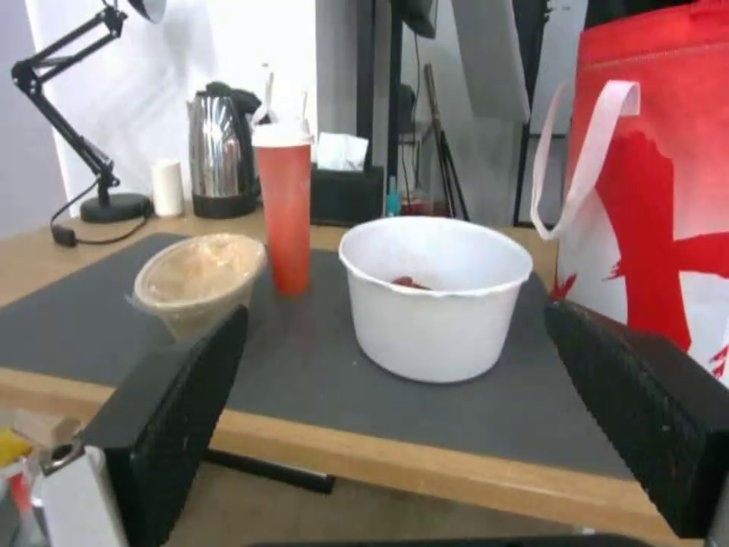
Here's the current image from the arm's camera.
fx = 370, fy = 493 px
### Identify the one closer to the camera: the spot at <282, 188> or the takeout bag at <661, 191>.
That's the takeout bag at <661, 191>.

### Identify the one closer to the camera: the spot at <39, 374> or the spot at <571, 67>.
That's the spot at <39, 374>.

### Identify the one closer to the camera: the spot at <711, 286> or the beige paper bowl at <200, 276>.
That's the spot at <711, 286>.

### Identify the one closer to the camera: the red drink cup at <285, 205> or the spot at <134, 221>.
That's the red drink cup at <285, 205>.

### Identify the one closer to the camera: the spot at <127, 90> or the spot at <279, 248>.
That's the spot at <279, 248>.

